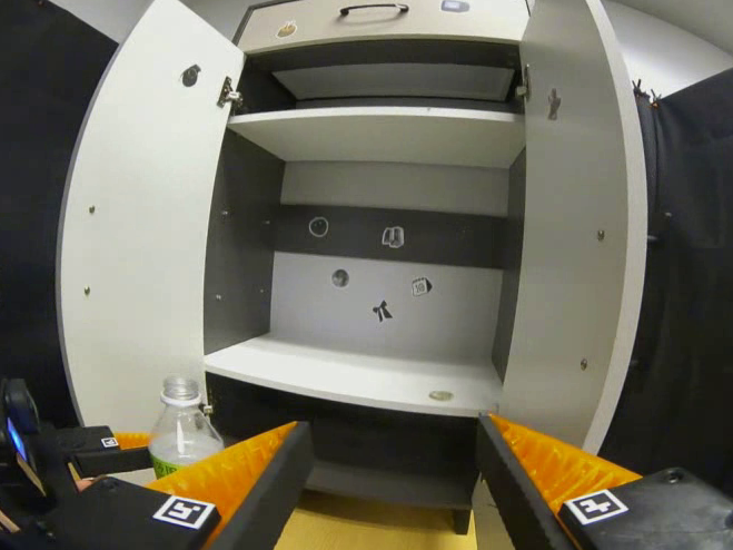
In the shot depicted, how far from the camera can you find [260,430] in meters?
0.660

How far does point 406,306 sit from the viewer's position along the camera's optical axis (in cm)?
69.6

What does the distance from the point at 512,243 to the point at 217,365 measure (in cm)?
54.1

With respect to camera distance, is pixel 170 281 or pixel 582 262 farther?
pixel 170 281

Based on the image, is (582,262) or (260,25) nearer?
(582,262)

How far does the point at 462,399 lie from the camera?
1.506 ft

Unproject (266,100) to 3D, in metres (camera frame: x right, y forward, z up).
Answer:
(-0.201, 0.601, 0.383)

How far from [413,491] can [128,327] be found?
1.743ft

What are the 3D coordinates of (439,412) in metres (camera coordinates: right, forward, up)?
(0.096, 0.440, -0.211)

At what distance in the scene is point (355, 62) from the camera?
1.747 feet

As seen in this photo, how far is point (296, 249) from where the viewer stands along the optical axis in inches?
29.02

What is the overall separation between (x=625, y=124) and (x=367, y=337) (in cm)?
63.0

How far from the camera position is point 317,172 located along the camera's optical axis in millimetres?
721

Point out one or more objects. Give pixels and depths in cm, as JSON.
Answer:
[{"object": "open cabinet", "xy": [362, 379], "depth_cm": 52.7}]

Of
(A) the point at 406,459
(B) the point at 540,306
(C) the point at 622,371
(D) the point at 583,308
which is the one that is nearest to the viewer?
(C) the point at 622,371

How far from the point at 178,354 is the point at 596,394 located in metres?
0.514

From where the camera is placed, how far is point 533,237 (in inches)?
14.63

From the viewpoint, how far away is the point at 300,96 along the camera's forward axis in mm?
710
